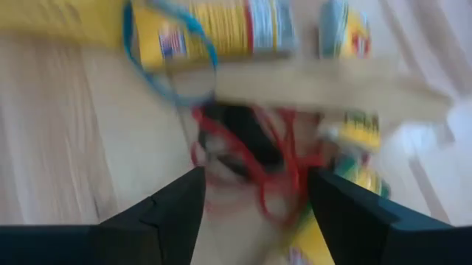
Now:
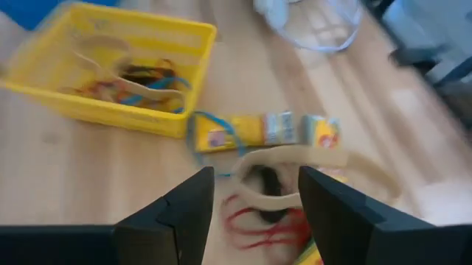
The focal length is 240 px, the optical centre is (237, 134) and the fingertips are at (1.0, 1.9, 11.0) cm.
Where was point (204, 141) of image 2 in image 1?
[154, 51]
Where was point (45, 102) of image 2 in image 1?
out of view
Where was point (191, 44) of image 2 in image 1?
out of view
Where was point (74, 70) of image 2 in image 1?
out of view
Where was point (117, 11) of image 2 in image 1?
out of view
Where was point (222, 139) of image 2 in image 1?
[182, 46]
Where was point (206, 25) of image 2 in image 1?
out of view
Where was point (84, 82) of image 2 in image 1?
out of view
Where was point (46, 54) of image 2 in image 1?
out of view
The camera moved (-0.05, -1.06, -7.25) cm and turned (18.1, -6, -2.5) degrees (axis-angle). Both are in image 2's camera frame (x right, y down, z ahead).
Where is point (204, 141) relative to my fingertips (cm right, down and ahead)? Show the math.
In image 1: (154, 51)
Lens distortion: small
With the camera's turn undone = (154, 51) rotated by (-18.1, 6, 2.5) degrees = (187, 128)
Shift in x = 187 - 204 = -17 px
Pixels from centre = 187 - 237 = -50 px
Depth = (focal length × move right - pixels from centre × move ahead) / shift = (240 × (-0.05) - (-50) × (-7.25)) / (-17) = (-12 - 362.5) / (-17) = -374.5 / (-17) = 22.0 cm
Right of the camera = (x - centre x) × depth / focal length = (204 - 237) × 22.0 / 240 = -3.0 cm
Down from the camera = (y - centre y) × depth / focal length = (141 - 134) × 22.0 / 240 = 0.6 cm
From the fingertips = (right, down, depth) - fingertips = (-3.0, 0.6, 22.0) - (1.0, 1.9, 11.0) = (-4.0, -1.3, 11.0) cm
Is that point where the fingertips would close? no
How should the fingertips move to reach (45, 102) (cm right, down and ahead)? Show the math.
In image 1: out of view, so can't triangulate
Depth by eye ≈ 19.9 cm
Right of the camera ≈ -16.2 cm
Down from the camera ≈ -2.7 cm
From the fingertips = (right, down, depth) - fingertips = (-16.2, -2.7, 19.9) - (1.0, 1.9, 11.0) = (-17.2, -4.6, 8.9) cm
Is that point where the fingertips would close? no
